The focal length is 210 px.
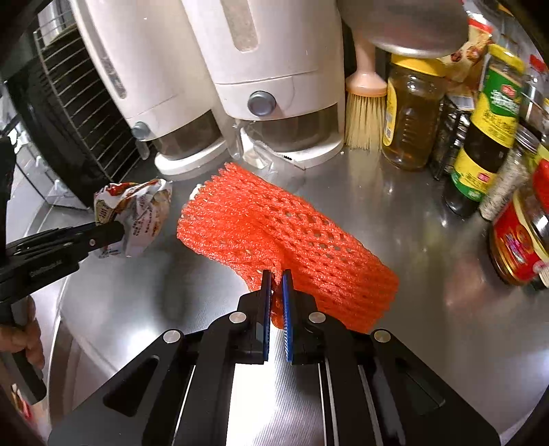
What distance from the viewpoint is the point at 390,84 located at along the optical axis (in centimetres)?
15.8

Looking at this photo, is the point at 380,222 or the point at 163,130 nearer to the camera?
the point at 380,222

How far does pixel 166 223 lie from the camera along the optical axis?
23.8 cm

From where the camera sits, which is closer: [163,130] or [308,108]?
[308,108]

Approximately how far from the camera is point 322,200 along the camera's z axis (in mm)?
211

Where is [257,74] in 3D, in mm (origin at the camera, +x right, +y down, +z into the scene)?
(-14, -131, 150)

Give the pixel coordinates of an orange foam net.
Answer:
(274, 237)

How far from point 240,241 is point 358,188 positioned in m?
0.153

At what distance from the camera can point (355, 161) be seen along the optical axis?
0.237m

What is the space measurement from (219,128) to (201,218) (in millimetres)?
216

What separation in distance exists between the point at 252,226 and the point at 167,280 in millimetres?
129

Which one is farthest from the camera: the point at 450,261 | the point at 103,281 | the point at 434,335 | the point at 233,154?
the point at 233,154

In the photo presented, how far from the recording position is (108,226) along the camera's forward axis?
0.460 feet

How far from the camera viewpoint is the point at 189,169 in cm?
29.0

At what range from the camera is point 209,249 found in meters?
0.122

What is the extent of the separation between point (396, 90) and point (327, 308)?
0.210 m

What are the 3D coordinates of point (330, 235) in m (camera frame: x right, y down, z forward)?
(0.035, 0.007, 0.127)

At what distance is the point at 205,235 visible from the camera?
0.126 m
